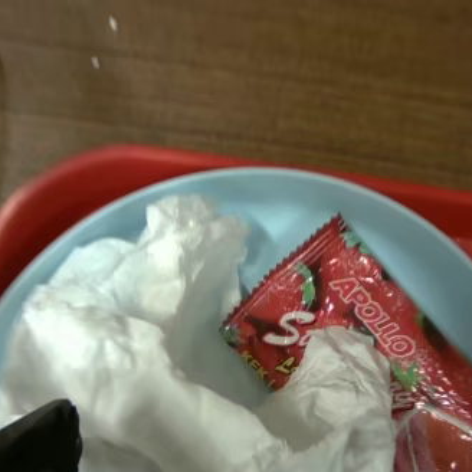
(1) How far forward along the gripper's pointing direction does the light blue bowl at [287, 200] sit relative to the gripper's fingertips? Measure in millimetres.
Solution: 78 millimetres in the pointing direction.
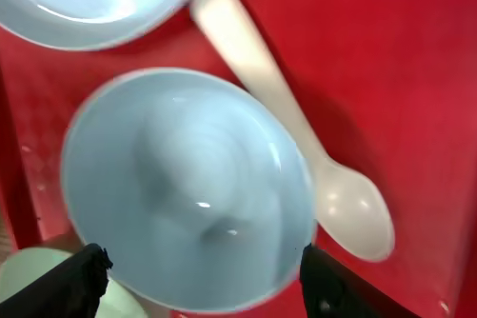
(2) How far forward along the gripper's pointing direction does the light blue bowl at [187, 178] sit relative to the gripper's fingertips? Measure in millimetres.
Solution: 76 millimetres in the pointing direction.
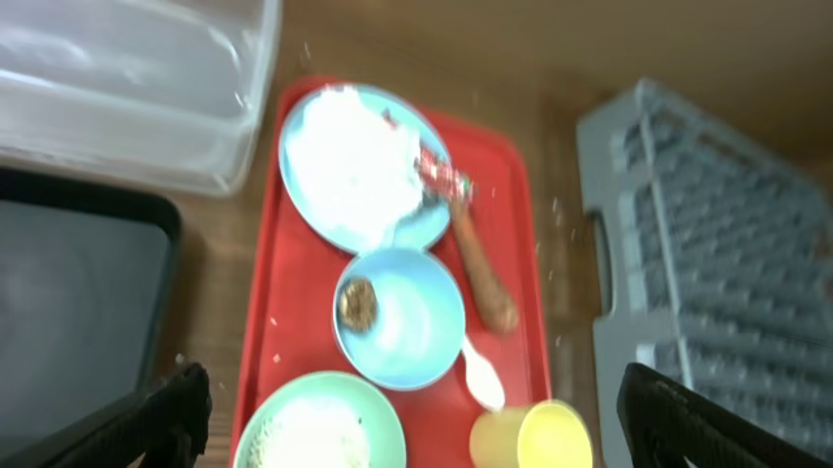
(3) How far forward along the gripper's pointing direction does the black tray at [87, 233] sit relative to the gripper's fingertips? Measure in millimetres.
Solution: 204 millimetres in the pointing direction.
